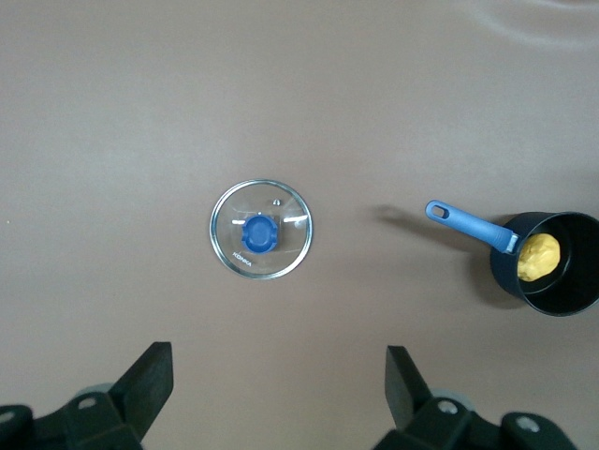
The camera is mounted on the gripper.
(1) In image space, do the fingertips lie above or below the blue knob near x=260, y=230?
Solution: Below
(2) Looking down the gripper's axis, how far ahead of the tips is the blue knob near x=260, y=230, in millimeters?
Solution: 406mm
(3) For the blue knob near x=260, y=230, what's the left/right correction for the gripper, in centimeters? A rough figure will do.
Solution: Left 6cm
